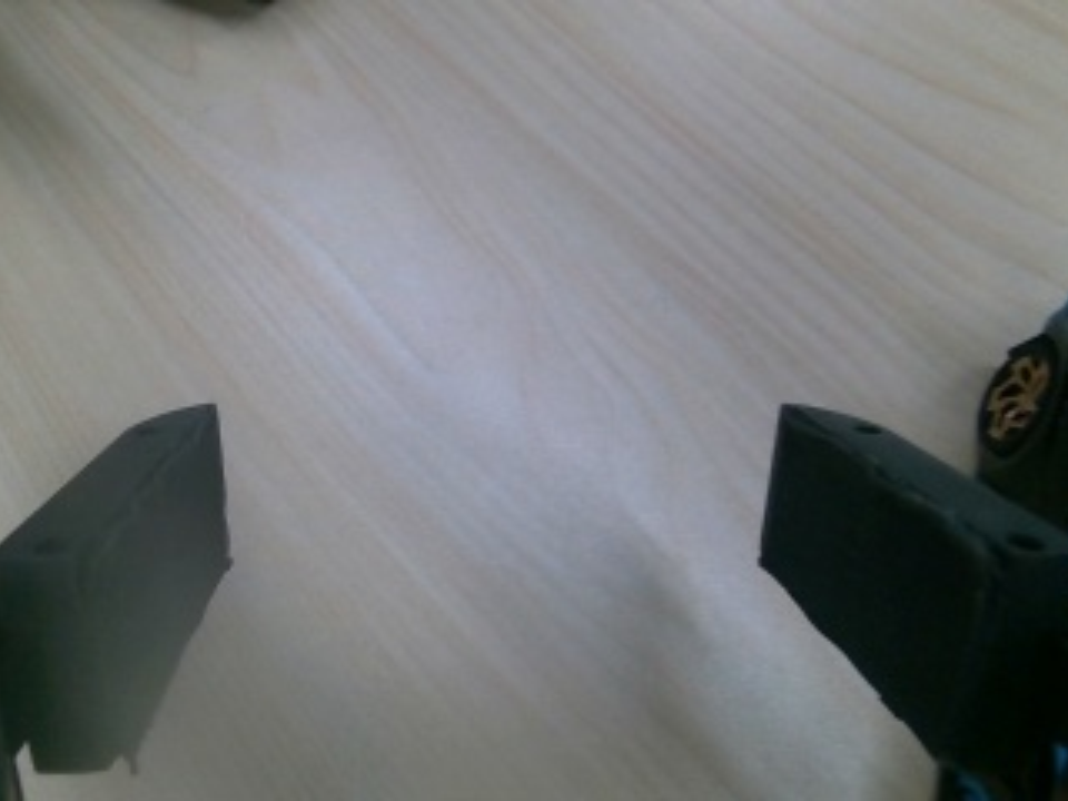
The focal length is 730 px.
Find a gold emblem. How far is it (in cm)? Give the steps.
Location: (1016, 395)
Endpoints: (995, 440), (1035, 359)
Size in the image = sqrt((1035 - 995)^2 + (440 - 359)^2) = 90 px
Real size ≈ 1.6 cm
Distance = focal length * real size / size in the image = 730 * 1.6 / 90 = 13.0 cm
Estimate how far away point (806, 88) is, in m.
0.18
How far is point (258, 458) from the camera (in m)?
0.16
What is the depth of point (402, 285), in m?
0.17
